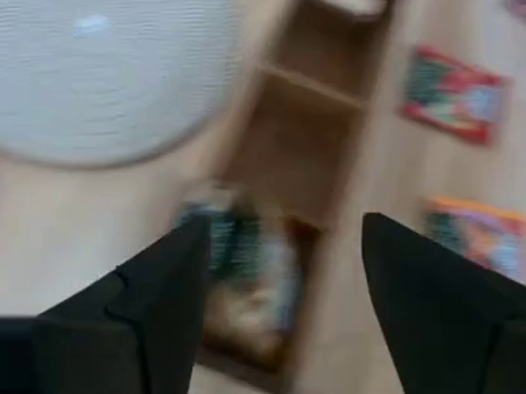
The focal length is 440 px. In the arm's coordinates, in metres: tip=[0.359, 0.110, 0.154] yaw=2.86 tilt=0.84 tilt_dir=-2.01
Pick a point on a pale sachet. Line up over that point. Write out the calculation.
Pale sachet: at (247, 267)
Spot straight below the gripper: (243, 296)
Error right in the image ≈ 0.002 m
Error up in the image ≈ 0.012 m
Image right, in the arm's axes = (cos(yaw), sin(yaw)) = (cos(2.86), sin(2.86)) = (-0.961, 0.278)
Image up, in the arm's axes = (-sin(yaw), cos(yaw)) = (-0.278, -0.961)
Move = error right · image right + error up · image up = 0.002 · (-0.961, 0.278) + 0.012 · (-0.278, -0.961) = (-0.005, -0.011) m
Goal = tip + move = (0.359, 0.110) + (-0.005, -0.011) = (0.354, 0.099) m
Length of the move = √((-0.005)² + (-0.011)²) = 0.012 m
Lined up before the move (within 0.02 m)? 0.012 < 0.02, so yes
